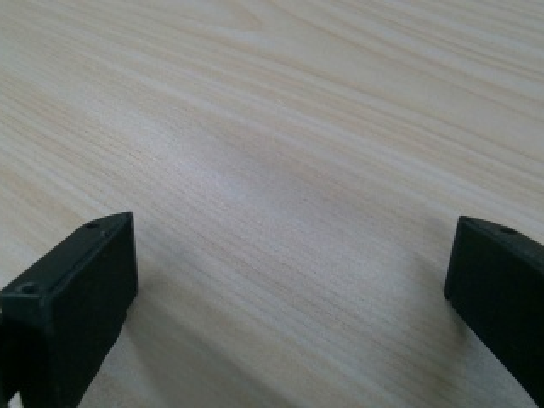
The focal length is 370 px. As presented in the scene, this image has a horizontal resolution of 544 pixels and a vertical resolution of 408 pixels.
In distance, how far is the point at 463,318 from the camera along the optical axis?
0.316ft

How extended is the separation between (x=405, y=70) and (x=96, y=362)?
0.457 ft

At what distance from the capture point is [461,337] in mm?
98

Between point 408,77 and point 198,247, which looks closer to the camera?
point 198,247

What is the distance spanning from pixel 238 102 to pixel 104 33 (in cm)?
6.8

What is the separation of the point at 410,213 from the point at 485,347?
0.04m

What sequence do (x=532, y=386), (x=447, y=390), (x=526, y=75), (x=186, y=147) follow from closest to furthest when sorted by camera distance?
(x=532, y=386), (x=447, y=390), (x=186, y=147), (x=526, y=75)

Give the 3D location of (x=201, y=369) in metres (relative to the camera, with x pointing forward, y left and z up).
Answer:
(0.092, 0.018, -0.042)

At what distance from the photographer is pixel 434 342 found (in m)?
0.10

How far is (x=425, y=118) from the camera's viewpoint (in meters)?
0.13

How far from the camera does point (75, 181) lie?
11.5 centimetres

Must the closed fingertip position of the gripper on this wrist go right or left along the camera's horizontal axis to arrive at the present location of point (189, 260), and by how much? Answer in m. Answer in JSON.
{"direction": "left", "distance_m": 0.027}

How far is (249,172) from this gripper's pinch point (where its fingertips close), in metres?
0.02

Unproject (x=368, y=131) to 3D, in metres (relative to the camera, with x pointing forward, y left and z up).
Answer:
(0.129, -0.033, 0.025)

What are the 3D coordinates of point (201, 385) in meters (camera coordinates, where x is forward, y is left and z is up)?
(0.090, 0.017, -0.045)

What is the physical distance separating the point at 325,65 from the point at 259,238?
7.7 cm

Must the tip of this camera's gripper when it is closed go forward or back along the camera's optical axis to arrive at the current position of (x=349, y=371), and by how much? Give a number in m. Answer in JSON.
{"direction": "back", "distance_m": 0.020}

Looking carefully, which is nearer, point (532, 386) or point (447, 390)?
point (532, 386)

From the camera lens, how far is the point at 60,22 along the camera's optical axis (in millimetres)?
151

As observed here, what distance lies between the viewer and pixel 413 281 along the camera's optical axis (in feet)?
0.34

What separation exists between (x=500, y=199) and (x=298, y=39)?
0.311ft

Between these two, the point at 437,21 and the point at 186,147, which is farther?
the point at 437,21

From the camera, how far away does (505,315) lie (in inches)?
2.72

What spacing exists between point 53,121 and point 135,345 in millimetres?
85

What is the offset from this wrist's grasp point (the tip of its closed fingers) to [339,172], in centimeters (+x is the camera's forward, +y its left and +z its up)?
(0.8, -1.8, 1.7)

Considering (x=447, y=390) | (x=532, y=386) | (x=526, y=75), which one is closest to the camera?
(x=532, y=386)

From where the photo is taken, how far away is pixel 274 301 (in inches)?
3.95
